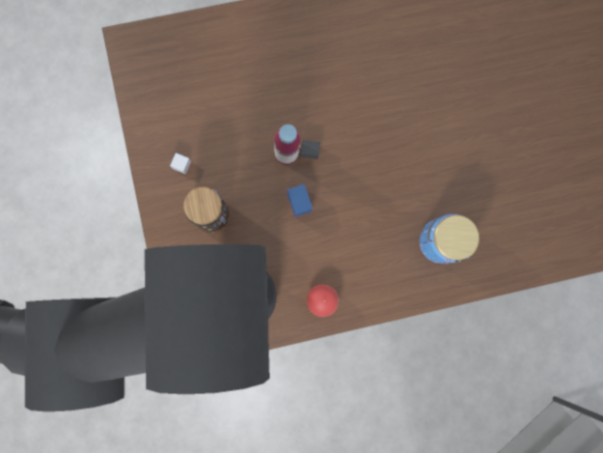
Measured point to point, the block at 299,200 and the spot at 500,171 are seventeen inches apart.
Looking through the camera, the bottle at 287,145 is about thirty-eight inches away.
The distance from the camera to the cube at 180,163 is forty-one inches.
